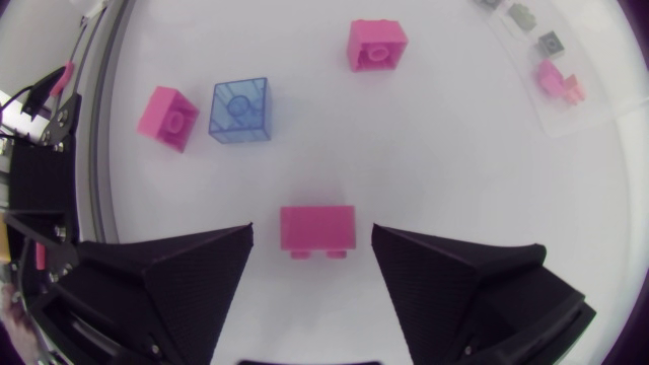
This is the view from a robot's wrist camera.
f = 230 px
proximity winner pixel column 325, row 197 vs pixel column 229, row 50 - pixel column 325, row 197
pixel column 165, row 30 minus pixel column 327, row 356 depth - 0.05 m
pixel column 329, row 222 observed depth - 0.09 m
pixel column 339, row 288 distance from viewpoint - 0.12 m
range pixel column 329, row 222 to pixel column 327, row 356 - 0.09 m
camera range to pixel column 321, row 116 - 0.14 m
